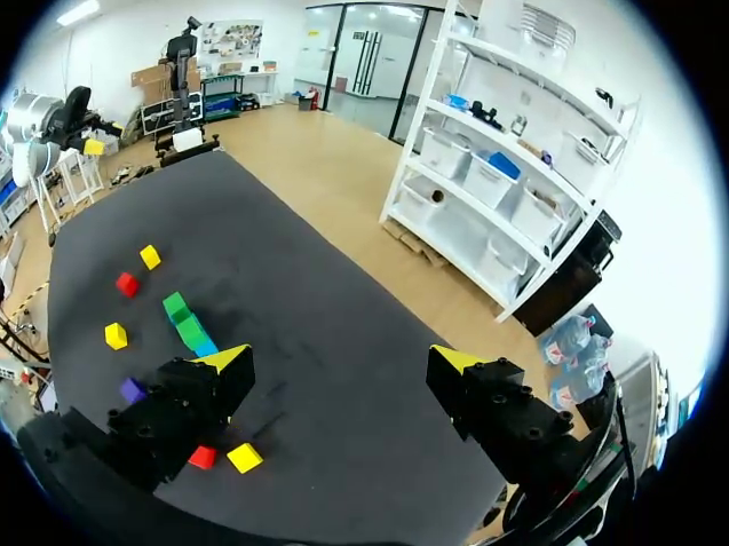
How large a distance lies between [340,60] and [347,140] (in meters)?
1.569

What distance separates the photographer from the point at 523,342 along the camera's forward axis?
134.8 centimetres

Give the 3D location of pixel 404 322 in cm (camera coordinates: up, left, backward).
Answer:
(-8.5, -7.0, -41.0)

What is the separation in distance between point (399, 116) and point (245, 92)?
7.889 ft

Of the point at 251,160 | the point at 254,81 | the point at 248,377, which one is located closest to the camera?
the point at 248,377

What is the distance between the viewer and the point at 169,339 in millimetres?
275

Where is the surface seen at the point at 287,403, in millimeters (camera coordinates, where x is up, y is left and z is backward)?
(-177, 100, -280)

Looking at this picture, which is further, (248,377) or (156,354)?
(156,354)

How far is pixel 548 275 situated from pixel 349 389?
1.305 metres

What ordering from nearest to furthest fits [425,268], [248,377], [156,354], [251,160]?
[248,377], [156,354], [425,268], [251,160]

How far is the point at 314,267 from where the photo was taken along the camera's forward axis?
44.0 cm

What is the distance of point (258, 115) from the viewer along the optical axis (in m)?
2.811

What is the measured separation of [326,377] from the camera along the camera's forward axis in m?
0.320

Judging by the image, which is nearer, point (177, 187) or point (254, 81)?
point (177, 187)

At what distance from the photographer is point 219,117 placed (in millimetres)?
2329

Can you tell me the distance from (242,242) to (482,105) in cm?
160.2

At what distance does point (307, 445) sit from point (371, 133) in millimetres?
3653

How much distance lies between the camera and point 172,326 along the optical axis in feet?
0.948

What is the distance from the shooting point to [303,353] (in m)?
0.334

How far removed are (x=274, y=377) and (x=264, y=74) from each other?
4.247 meters

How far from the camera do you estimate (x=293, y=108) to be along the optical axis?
3257 mm

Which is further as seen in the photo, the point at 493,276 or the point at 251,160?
the point at 251,160

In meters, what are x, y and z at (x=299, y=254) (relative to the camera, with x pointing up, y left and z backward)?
(0.035, 0.124, -0.449)
